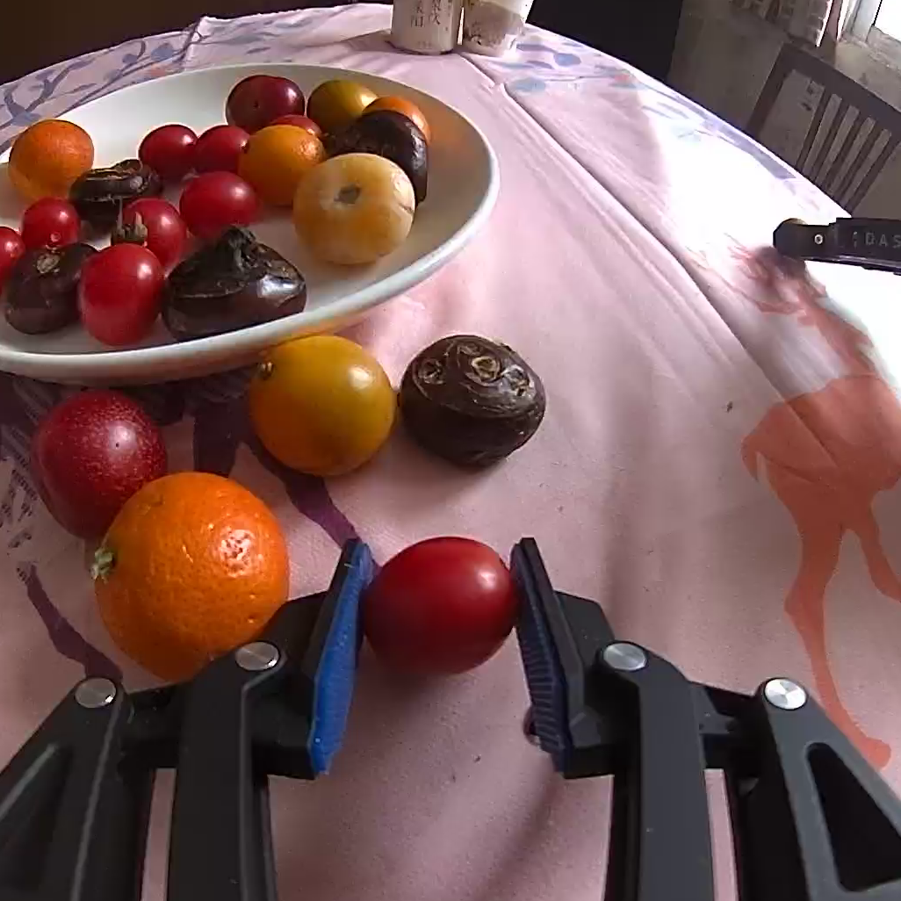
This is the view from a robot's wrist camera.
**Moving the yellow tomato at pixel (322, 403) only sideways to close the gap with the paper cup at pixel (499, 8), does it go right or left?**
right

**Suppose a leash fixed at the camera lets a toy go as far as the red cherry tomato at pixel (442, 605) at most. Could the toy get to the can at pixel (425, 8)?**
no

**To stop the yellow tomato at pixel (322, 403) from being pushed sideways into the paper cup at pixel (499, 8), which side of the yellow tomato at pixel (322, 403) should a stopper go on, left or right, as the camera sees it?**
right

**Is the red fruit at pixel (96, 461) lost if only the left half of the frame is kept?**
no

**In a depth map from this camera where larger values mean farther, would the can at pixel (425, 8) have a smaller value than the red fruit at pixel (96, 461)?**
no

